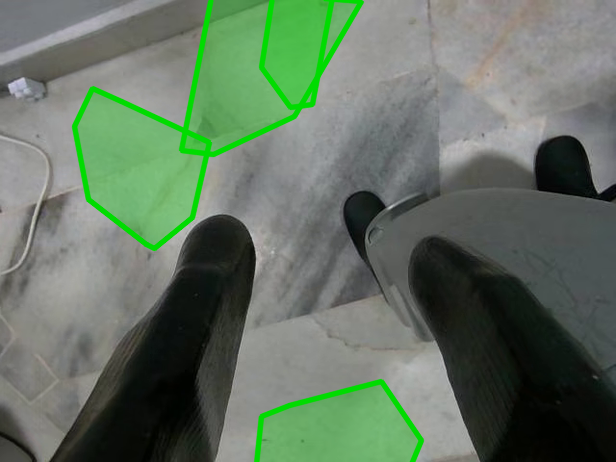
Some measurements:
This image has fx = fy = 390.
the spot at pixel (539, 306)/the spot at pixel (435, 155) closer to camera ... spot at pixel (539, 306)
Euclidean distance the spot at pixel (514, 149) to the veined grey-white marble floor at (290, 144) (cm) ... 34.9
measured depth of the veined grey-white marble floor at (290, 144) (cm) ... 63.0
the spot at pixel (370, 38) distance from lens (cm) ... 60.0
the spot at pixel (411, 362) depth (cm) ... 64.3
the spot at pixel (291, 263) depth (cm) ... 65.0
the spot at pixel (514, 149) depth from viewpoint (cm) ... 59.9
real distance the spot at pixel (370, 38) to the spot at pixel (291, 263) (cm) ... 37.6
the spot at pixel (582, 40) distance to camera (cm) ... 57.6
